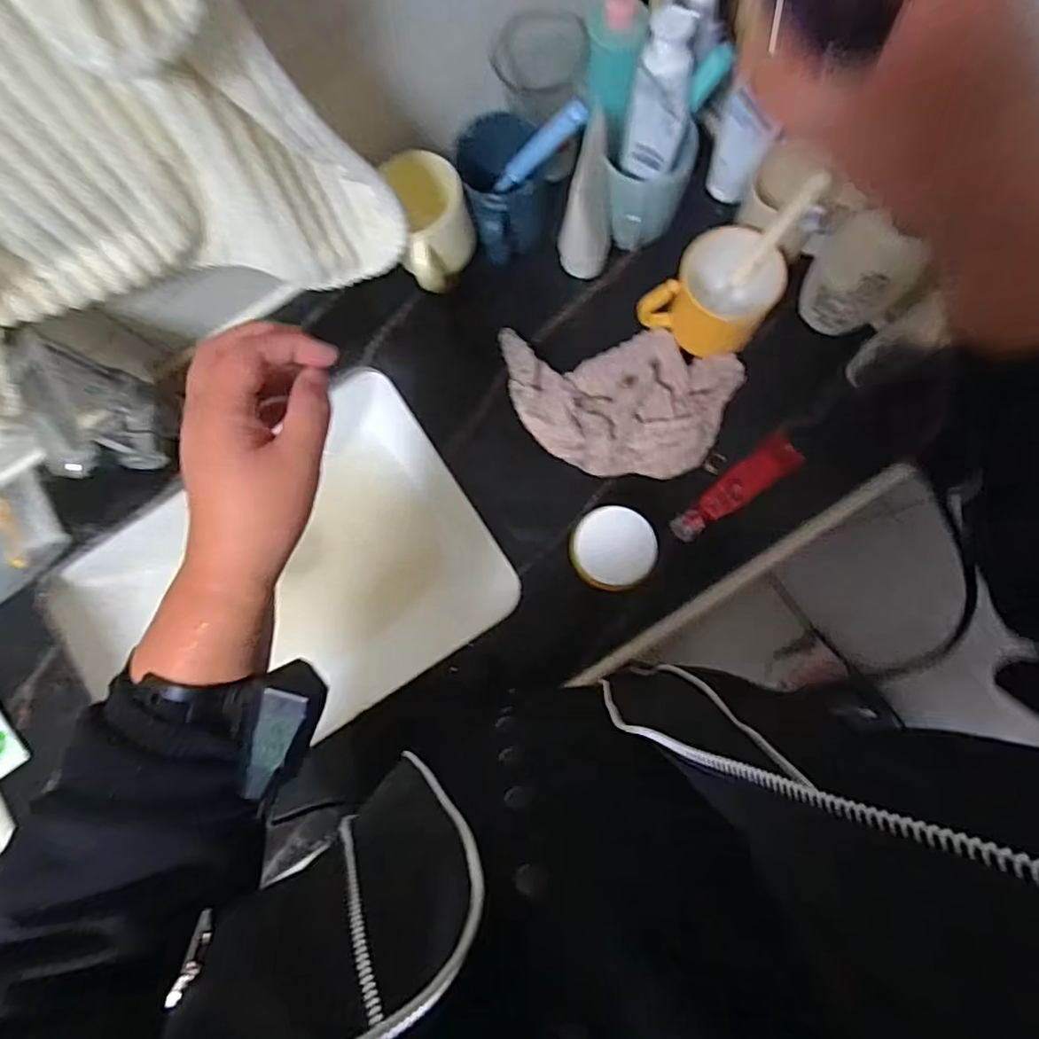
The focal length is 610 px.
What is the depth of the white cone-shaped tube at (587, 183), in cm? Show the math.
Edge pixels: (603, 112), (568, 274)
Actual size ~ 15.1 cm
Size in the image = sqrt((603 - 568)**2 + (274 - 112)**2) = 166 px
Depth = focal length * actual size / size in the image = 610 * 15.1 / 166 = 55.5 cm
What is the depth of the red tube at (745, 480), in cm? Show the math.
Edge pixels: (673, 535), (793, 445)
Actual size ~ 14.2 cm
Size in the image = sqrt((793 - 673)**2 + (535 - 445)**2) = 150 px
Depth = focal length * actual size / size in the image = 610 * 14.2 / 150 = 57.7 cm
